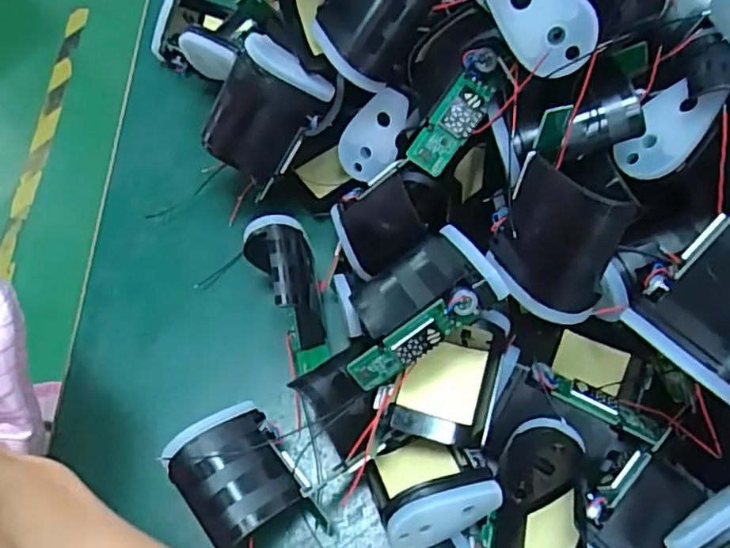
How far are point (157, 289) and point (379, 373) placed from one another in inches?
4.42

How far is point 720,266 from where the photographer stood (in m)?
0.165

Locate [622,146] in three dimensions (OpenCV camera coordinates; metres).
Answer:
(0.078, -0.039, 0.192)

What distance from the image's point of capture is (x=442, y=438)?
203 mm

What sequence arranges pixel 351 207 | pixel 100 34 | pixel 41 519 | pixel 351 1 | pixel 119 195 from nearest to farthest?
pixel 41 519
pixel 351 1
pixel 351 207
pixel 119 195
pixel 100 34

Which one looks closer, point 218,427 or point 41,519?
point 41,519

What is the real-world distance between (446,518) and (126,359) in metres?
0.131

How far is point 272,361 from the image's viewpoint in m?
0.239

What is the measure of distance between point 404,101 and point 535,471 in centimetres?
13.4

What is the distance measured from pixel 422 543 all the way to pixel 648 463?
7.3 cm

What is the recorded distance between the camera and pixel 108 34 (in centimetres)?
143.5

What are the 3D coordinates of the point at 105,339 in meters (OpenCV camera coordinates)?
(-0.100, 0.025, 0.244)

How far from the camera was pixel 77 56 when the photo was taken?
56.17 inches

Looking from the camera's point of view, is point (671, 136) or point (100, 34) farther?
point (100, 34)

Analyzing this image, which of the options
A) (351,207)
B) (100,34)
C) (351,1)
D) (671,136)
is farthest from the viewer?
(100,34)

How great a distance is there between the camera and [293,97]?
0.230 meters

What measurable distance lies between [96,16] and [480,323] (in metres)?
1.528

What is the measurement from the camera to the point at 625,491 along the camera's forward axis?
0.188 meters

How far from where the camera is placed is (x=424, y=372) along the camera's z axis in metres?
0.210

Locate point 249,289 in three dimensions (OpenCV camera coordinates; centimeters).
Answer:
(-4.7, 0.6, 25.8)

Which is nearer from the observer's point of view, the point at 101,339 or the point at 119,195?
the point at 101,339

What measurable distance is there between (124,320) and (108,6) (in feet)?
4.704

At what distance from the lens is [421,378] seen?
209mm
